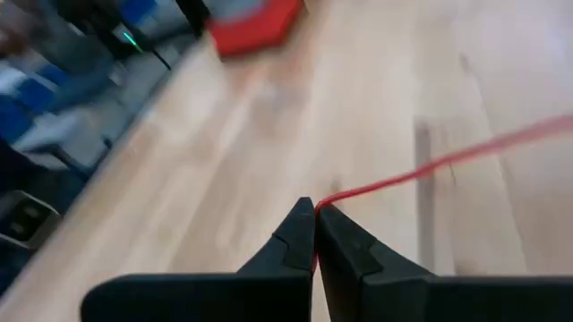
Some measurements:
camera range to the spot at (202, 87) - 40 centimeters.
the spot at (525, 95) distance from viewpoint - 18 centimeters.
depth of the spot at (435, 233) - 15 centimeters.
measured depth of the spot at (102, 291) - 3 centimeters.
lens-to-spot at (436, 60) distance - 24 centimeters.
camera-to-spot at (211, 248) distance - 21 centimeters.
lens-to-spot at (351, 127) distance - 23 centimeters.
Euclidean the spot at (351, 127)–the spot at (211, 248) - 14 centimeters.
